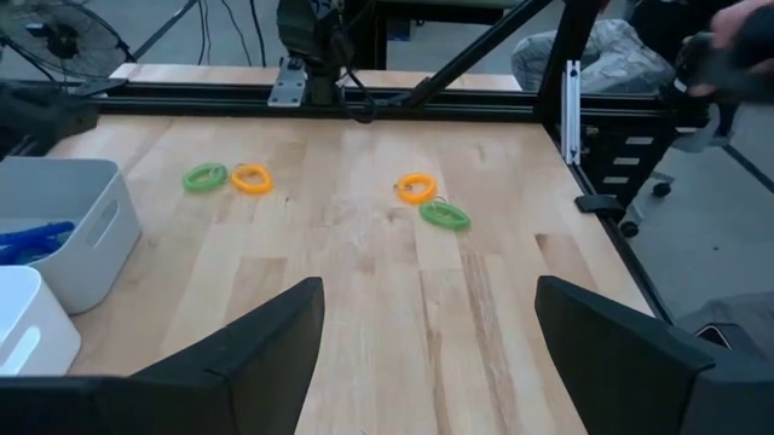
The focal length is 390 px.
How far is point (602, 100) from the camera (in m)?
0.66
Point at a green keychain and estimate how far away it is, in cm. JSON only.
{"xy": [206, 177], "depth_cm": 49.9}
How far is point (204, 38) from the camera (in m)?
2.90
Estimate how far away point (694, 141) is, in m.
1.32
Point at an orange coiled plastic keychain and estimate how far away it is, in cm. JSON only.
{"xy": [415, 179], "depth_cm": 51.1}
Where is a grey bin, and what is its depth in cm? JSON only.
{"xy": [55, 191], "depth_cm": 40.6}
